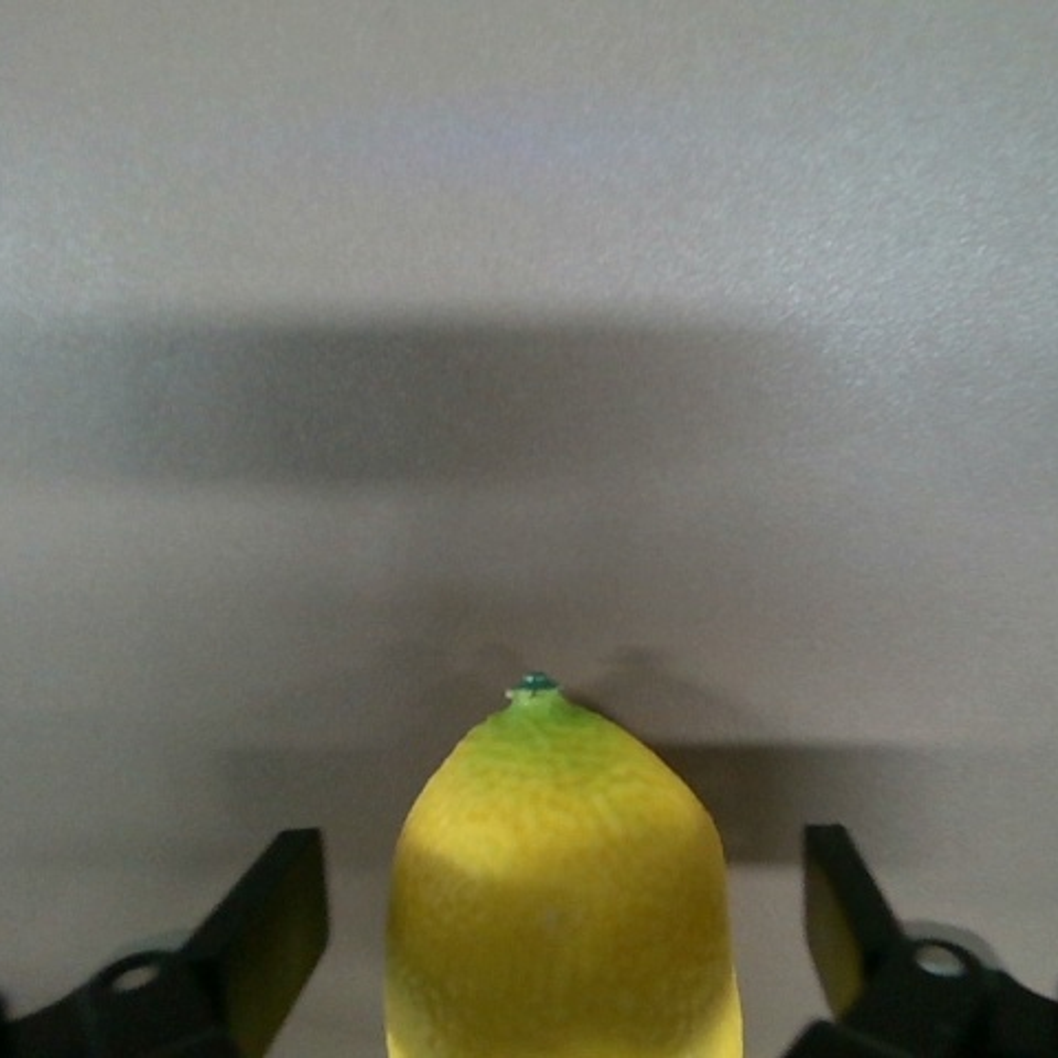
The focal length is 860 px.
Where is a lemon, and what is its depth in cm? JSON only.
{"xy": [556, 913], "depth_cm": 12.3}
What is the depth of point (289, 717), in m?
0.172
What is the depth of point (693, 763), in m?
0.170
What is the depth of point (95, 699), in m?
0.174
